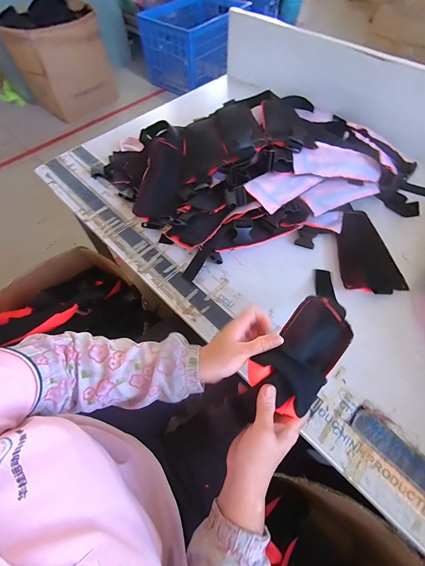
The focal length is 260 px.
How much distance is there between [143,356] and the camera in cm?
35.3

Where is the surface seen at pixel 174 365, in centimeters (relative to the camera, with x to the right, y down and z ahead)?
(-5.0, 10.8, 34.1)

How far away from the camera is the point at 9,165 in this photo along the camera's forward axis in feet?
6.19

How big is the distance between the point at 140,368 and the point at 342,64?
103.1 centimetres

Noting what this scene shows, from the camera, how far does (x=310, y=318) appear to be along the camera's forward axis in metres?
0.39

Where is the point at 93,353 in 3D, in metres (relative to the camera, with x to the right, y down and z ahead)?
(-0.157, 0.093, 0.344)

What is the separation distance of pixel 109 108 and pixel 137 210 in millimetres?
2326

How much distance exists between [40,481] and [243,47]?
127.7 cm

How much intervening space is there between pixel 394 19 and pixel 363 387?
2.52m

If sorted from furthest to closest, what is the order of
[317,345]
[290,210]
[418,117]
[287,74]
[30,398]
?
[287,74] → [418,117] → [290,210] → [317,345] → [30,398]

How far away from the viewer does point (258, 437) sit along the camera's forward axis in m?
0.31

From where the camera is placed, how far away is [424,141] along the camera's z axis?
69.7 cm

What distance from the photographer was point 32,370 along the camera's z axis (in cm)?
28.3

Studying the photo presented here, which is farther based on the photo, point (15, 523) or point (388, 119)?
point (388, 119)

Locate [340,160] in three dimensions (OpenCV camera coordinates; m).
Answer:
(0.330, -0.316, 0.670)

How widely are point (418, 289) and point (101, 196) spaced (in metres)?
0.81

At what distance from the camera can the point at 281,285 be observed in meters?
0.59

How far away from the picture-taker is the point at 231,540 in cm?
27.5

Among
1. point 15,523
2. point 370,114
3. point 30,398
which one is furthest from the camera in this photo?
point 370,114

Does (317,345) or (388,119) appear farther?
(388,119)

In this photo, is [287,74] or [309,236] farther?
[287,74]

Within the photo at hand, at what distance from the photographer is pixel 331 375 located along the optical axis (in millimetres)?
487

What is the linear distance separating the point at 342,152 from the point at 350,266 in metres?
0.32
